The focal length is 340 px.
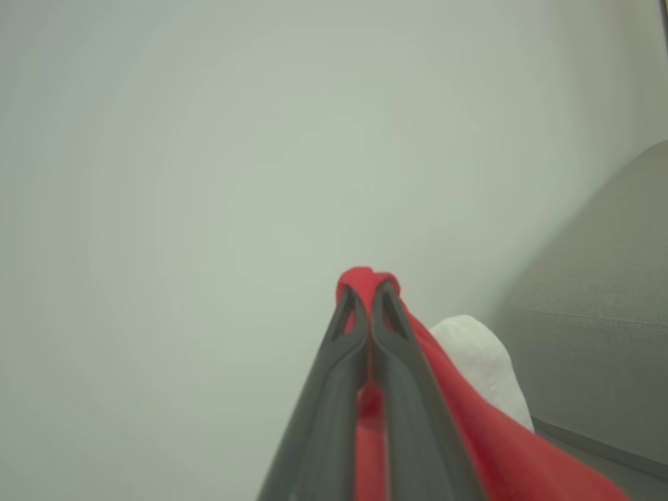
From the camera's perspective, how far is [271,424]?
43.0 cm

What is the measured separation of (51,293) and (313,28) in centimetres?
40.9

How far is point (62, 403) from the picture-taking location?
1.103 ft

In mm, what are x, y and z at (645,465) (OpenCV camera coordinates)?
(428, 300, 409)

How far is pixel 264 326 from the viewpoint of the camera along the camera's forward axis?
0.422m

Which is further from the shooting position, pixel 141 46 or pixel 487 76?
pixel 487 76

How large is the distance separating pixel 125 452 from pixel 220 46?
0.439m

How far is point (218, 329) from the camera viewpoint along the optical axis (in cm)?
39.9

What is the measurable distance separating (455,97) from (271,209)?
375mm

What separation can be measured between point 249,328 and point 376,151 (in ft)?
0.960

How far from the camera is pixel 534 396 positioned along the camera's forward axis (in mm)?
524

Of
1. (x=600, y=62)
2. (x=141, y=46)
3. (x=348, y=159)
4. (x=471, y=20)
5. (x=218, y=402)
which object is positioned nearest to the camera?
(x=141, y=46)

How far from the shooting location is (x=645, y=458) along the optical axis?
0.403 meters

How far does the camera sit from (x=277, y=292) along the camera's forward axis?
42.9 cm

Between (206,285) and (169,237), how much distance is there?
0.209 feet

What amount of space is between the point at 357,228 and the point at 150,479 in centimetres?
36.6

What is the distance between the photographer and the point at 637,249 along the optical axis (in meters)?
0.474

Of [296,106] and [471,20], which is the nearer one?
[296,106]

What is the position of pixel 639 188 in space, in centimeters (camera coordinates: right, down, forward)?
(66.9, -13.5, 65.8)

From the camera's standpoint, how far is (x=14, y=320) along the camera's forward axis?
1.037 feet

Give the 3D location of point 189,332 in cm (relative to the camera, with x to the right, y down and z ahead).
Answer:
(-15.4, 8.8, 38.6)

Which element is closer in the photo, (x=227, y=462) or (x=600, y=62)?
(x=227, y=462)

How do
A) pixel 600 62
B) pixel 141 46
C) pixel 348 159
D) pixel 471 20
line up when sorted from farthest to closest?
pixel 600 62, pixel 471 20, pixel 348 159, pixel 141 46
